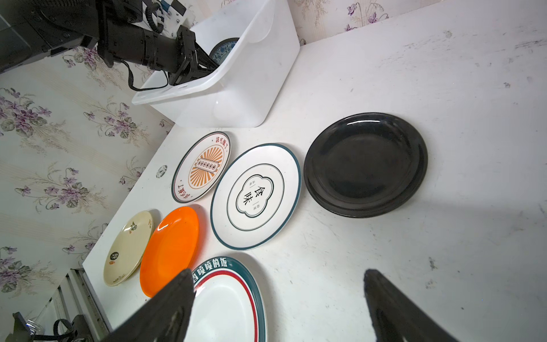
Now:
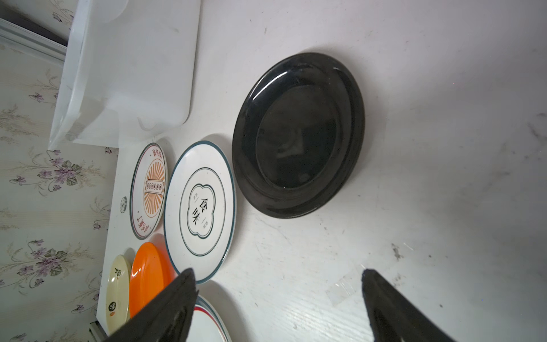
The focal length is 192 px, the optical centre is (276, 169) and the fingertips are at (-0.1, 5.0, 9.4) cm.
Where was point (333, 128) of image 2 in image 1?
[397, 168]
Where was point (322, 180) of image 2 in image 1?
[381, 199]
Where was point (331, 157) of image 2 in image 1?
[394, 186]
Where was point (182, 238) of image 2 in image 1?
[227, 212]
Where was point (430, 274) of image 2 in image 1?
[457, 284]
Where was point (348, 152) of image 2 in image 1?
[409, 187]
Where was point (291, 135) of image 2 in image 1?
[359, 163]
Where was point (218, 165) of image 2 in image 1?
[285, 165]
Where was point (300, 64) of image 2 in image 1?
[380, 120]
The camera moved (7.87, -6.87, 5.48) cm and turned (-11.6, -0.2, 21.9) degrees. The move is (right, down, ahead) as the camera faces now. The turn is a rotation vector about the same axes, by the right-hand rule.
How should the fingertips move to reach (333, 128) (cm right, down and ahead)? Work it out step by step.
Match in image 1: (397, 168)
Lens distortion: small
Corrected for the turn = (397, 168) rotated by (11.6, 0.2, -21.9) degrees = (386, 81)
Shift in x = 386 - 333 = 53 px
Pixels from centre = 386 - 276 = 110 px
Depth = (focal length * move right - pixels from centre * move ahead) / shift = (192 * 7.87 - 110 * 5.48) / 53 = (1511.04 - 602.8) / 53 = 908.24 / 53 = 17.1 cm
Right of the camera ≈ 5.0 cm
Down from the camera ≈ -3.4 cm
Offset = (right, down, depth) - fingertips = (5.0, -3.4, 17.1) - (-0.1, 5.0, 9.4) = (5.1, -8.4, 7.7) cm
Would closing now pinch that exact spot? no
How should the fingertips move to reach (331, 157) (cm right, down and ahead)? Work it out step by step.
Match in image 1: (394, 186)
Lens distortion: small
Corrected for the turn = (394, 186) rotated by (11.6, 0.2, -21.9) degrees = (388, 101)
Shift in x = 388 - 331 = 57 px
Pixels from centre = 388 - 276 = 112 px
Depth = (focal length * move right - pixels from centre * move ahead) / shift = (192 * 7.87 - 112 * 5.48) / 57 = (1511.04 - 613.76) / 57 = 897.28 / 57 = 15.7 cm
Right of the camera = (x - centre x) * depth / focal length = (331 - 276) * 15.7 / 192 = 4.5 cm
Down from the camera = (y - centre y) * depth / focal length = (157 - 169) * 15.7 / 192 = -1.0 cm
Offset = (right, down, depth) - fingertips = (4.5, -1.0, 15.7) - (-0.1, 5.0, 9.4) = (4.6, -6.0, 6.3) cm
Would closing now pinch that exact spot? no
